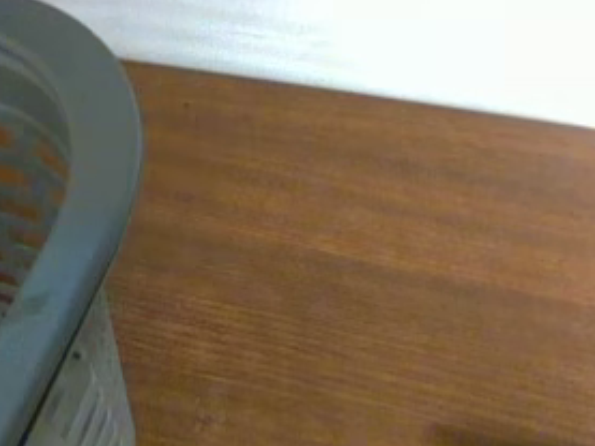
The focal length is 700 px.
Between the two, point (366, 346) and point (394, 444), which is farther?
point (366, 346)

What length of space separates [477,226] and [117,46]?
1.075 ft

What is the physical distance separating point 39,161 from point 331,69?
0.360m

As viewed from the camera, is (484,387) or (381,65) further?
(381,65)

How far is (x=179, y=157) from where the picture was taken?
0.534 m

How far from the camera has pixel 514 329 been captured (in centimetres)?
46.2

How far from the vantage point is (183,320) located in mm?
460

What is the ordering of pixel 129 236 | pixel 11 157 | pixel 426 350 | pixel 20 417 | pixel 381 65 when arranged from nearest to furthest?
pixel 20 417
pixel 11 157
pixel 426 350
pixel 129 236
pixel 381 65

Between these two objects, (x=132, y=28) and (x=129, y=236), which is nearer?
(x=129, y=236)

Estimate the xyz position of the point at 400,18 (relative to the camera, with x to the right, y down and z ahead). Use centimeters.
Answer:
(7.0, -14.2, 50.6)

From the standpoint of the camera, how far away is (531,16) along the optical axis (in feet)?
1.586

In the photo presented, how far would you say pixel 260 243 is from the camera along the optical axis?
0.493 meters

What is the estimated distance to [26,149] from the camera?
0.229 meters

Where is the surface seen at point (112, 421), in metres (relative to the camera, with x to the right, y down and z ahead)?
(-0.086, 0.092, 0.313)

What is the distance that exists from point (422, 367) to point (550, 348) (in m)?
0.083

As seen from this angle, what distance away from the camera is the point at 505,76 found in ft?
1.736

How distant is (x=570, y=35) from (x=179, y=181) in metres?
0.286

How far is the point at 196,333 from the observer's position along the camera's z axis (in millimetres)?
455

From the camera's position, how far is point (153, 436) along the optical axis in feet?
1.369

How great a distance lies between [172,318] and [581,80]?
1.089 feet

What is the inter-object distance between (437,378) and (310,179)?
172 millimetres

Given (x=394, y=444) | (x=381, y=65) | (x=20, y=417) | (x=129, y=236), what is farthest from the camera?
(x=381, y=65)

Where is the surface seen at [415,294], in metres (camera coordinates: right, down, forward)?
(0.078, 0.049, 0.473)
